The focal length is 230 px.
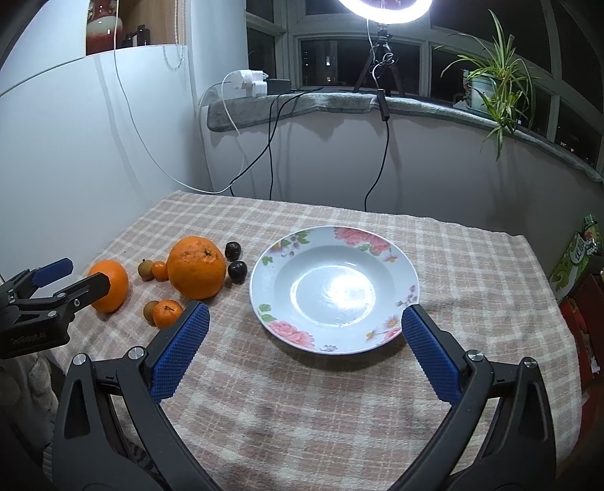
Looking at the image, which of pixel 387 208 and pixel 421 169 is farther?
pixel 387 208

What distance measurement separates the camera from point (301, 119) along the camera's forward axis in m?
0.482

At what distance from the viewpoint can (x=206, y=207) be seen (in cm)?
43.9

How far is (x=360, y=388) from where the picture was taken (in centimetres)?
16.8

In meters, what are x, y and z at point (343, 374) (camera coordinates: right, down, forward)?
(0.035, 0.121, 0.180)

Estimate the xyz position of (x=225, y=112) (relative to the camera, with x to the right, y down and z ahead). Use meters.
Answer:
(-0.202, -0.323, 0.509)

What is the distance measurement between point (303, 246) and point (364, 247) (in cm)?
7.7

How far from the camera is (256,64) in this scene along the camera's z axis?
845mm

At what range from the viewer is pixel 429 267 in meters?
0.283

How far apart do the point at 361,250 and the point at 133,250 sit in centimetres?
38.4

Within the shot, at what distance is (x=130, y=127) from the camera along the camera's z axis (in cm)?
35.4

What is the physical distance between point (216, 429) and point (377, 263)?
0.248 m

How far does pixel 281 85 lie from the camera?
1.591 feet

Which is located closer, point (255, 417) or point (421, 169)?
point (255, 417)

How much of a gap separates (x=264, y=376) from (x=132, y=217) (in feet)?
1.494

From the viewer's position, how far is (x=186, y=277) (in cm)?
22.4

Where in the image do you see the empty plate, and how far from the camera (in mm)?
(410, 264), 244 mm

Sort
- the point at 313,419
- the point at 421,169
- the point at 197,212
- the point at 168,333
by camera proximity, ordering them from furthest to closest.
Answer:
the point at 421,169
the point at 197,212
the point at 313,419
the point at 168,333
